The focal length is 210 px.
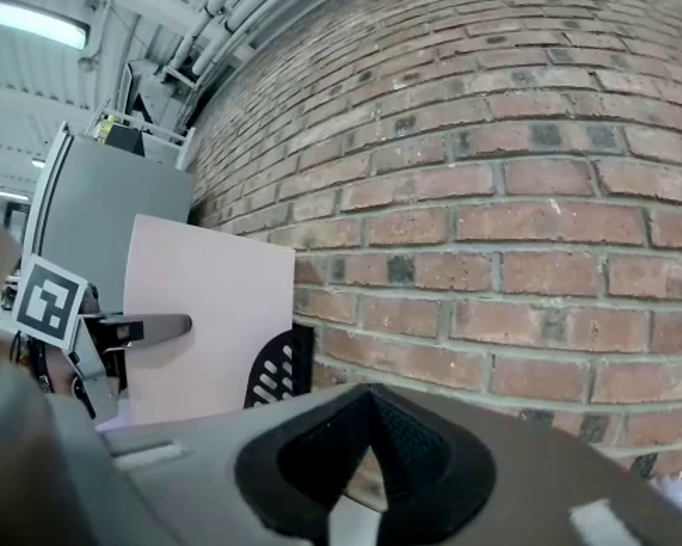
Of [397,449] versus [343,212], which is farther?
[343,212]

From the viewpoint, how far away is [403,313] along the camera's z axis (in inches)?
10.33

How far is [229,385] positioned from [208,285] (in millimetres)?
142

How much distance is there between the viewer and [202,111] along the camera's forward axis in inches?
60.69

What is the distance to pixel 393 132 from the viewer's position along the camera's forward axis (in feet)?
0.989

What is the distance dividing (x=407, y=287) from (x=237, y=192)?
0.591 metres

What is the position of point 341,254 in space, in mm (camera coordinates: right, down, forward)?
(1, -29, 335)

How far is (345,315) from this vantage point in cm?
31.7

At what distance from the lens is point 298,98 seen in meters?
0.497

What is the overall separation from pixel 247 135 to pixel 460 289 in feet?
2.663

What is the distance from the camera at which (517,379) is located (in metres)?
0.170

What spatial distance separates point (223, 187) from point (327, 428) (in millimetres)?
833

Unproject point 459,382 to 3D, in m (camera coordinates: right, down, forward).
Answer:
(0.137, 0.130, 0.208)

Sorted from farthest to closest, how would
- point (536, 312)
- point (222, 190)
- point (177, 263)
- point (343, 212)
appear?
point (222, 190)
point (343, 212)
point (177, 263)
point (536, 312)

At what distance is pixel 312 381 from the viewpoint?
1.132 ft

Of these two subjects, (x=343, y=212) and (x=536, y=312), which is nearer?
(x=536, y=312)

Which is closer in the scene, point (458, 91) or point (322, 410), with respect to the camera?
point (322, 410)

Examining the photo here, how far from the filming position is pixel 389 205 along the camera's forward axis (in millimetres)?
293

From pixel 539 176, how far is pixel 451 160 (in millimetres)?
115

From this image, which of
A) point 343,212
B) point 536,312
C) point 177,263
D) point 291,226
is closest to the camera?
point 536,312

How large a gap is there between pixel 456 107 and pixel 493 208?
17.6cm

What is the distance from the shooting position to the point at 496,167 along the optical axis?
0.676 ft

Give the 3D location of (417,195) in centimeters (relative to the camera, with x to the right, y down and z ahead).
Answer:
(10.2, -10.6, 26.8)
